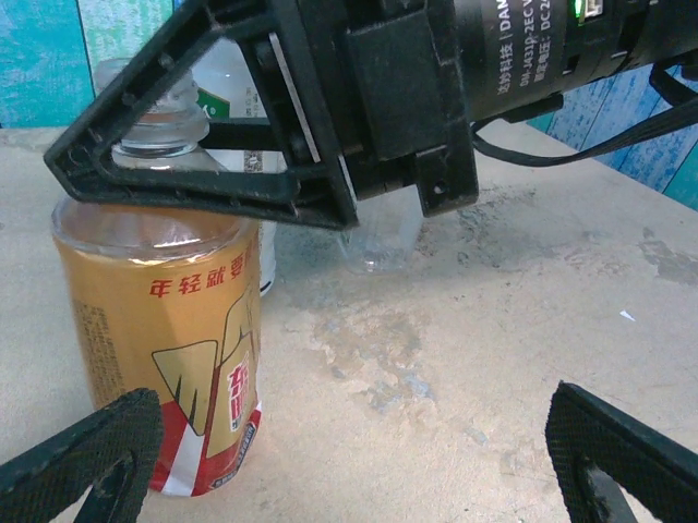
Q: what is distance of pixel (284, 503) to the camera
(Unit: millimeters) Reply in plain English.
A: Roughly 205 mm from the viewpoint.
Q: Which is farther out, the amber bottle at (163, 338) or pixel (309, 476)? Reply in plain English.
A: Pixel (309, 476) sits farther back.
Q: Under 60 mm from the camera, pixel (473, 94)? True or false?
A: False
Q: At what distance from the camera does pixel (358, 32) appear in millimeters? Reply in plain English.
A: Around 80 mm.
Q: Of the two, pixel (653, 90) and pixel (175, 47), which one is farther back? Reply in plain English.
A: pixel (653, 90)
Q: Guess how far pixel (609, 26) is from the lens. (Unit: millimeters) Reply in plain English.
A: About 106 mm.
